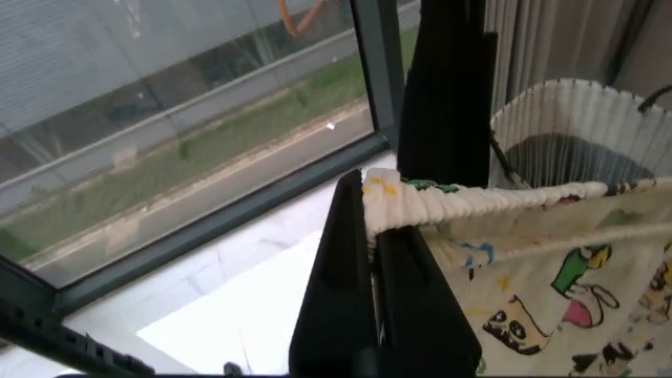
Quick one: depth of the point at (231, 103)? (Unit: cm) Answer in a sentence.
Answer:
The point at (231, 103) has a depth from the camera of 108.7cm.
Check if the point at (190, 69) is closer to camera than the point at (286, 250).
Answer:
yes
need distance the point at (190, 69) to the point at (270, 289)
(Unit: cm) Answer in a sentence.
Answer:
Measured point to point, the point at (190, 69) and the point at (270, 289) are 70.5cm apart.
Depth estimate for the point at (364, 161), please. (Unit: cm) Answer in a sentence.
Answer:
The point at (364, 161) has a depth from the camera of 139.0cm.
